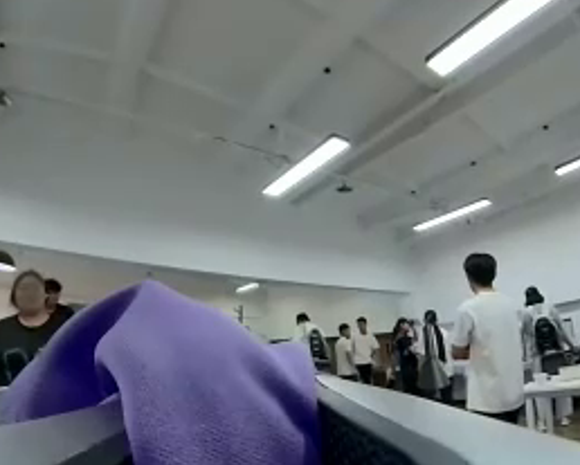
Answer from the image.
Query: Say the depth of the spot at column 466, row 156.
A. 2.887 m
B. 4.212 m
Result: B. 4.212 m
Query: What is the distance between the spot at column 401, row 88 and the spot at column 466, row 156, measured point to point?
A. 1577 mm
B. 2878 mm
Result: A. 1577 mm
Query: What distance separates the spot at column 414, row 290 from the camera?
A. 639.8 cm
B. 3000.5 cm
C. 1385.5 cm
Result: A. 639.8 cm
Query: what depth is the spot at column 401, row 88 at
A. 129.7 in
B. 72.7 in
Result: A. 129.7 in
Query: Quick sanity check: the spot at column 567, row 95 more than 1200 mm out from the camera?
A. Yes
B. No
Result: A. Yes
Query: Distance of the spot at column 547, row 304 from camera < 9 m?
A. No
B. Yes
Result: B. Yes
